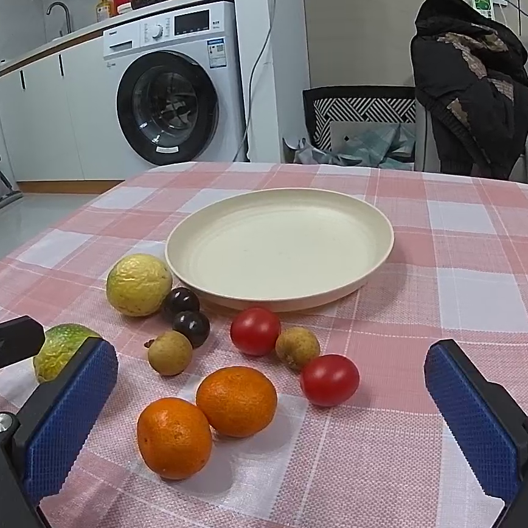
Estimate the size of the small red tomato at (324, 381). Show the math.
Actual size ≈ 3.0 cm
Opposite edges: (302, 390), (357, 369)
Apparent size = √((357 − 302)² + (390 − 369)²) = 59 px
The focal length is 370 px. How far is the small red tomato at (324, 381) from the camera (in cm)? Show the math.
Depth = focal length × actual size / apparent size = 370 × 3.0 / 59 = 18.8 cm
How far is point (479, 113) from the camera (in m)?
0.783
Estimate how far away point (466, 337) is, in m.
0.220
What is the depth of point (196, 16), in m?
1.158
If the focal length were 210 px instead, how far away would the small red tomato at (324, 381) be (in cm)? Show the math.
Depth = focal length × actual size / apparent size = 210 × 3.0 / 59 = 10.7 cm
